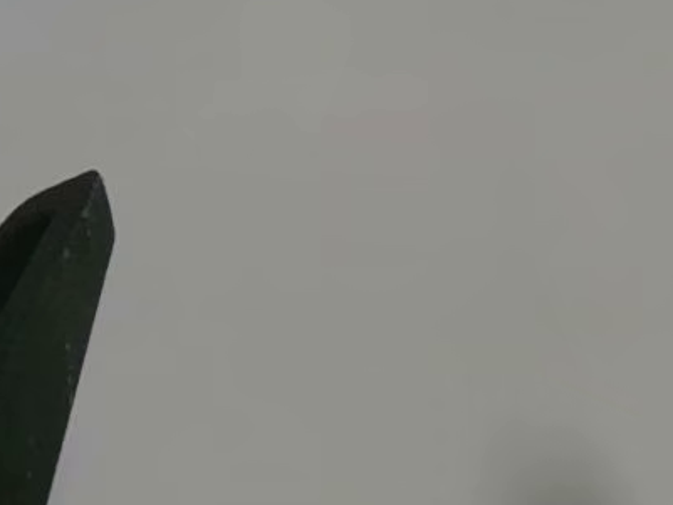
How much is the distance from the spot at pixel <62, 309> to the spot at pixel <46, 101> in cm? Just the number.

21.4

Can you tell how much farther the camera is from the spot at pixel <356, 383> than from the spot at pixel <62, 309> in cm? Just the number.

11.4

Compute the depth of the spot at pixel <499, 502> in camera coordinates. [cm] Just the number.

19.6

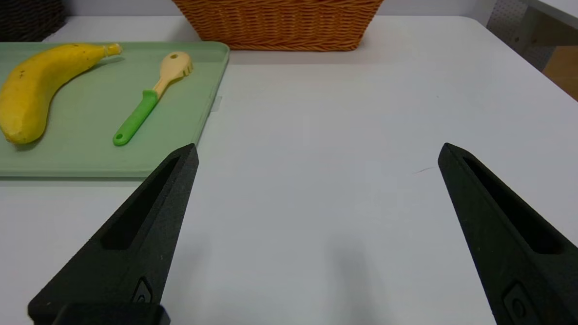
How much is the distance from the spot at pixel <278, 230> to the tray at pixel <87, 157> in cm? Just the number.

19.0

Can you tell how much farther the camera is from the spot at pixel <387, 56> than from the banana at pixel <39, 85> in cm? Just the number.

11.2

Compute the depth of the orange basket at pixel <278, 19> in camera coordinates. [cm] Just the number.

41.0

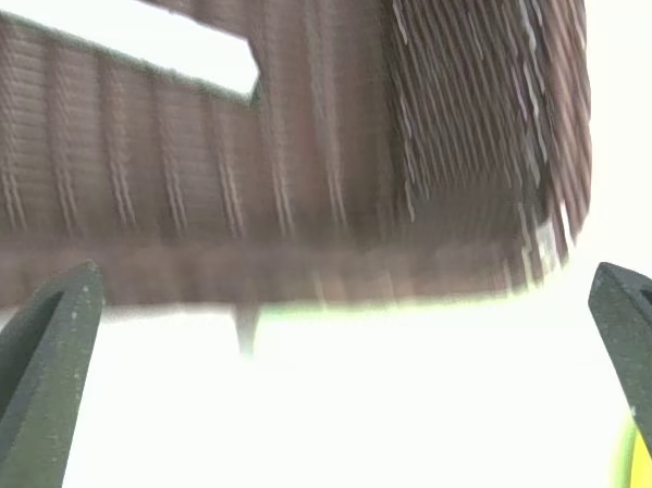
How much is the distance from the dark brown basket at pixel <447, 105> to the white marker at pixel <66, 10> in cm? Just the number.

16.4

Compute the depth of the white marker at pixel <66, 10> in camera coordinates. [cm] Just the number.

30.0

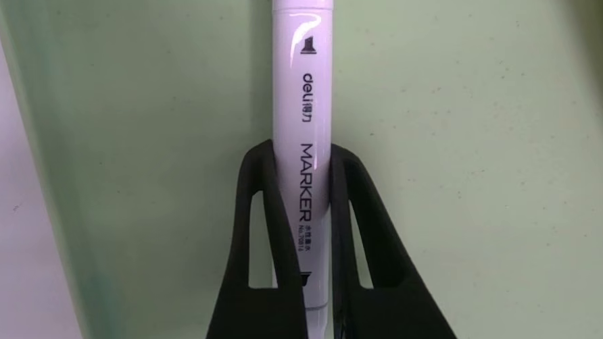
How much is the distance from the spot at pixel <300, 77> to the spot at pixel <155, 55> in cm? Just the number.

4.6

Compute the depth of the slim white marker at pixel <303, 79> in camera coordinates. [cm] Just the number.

14.3

